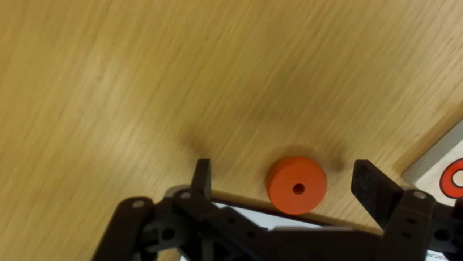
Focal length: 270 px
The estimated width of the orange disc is 0.04 m.
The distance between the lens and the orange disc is 0.16 m.
